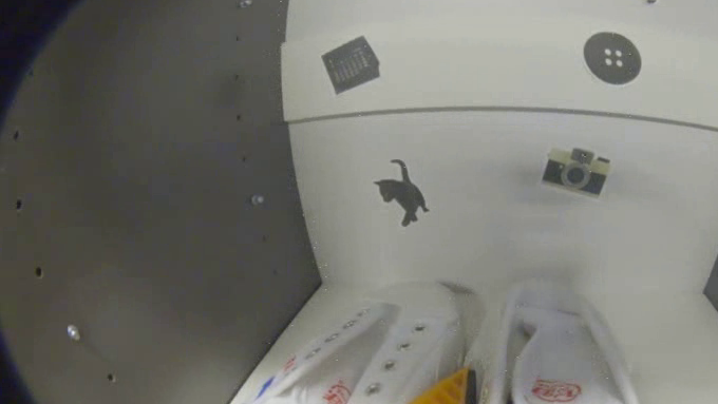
the spot at (206,321) depth value:
17 centimetres
closest between the spot at (286,378) and the spot at (269,183):
The spot at (286,378)
deeper object, the spot at (480,261) vs the spot at (443,19):
The spot at (480,261)
the spot at (291,147) distance to camera:
27 centimetres
